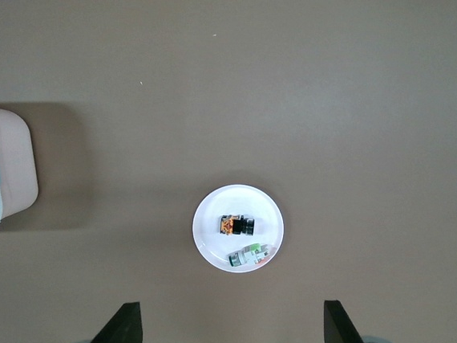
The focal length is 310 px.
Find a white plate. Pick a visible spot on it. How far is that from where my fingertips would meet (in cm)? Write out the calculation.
Where the fingertips would meet: at (232, 307), depth ≈ 16.4 cm
White plate: at (236, 200), depth ≈ 63.1 cm
Forward = object depth - fingertip depth = 63.1 - 16.4 = 46.7 cm
Right of the fingertips ≈ -2.3 cm
Down from the fingertips ≈ -4.7 cm
Straight-line distance = sqrt(forward^2 + right^2 + down^2) = sqrt(46.7^2 + (-2.3)^2 + (-4.7)^2) = 47.0 cm
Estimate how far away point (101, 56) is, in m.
0.588
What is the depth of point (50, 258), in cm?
65.9
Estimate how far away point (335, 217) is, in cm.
64.1
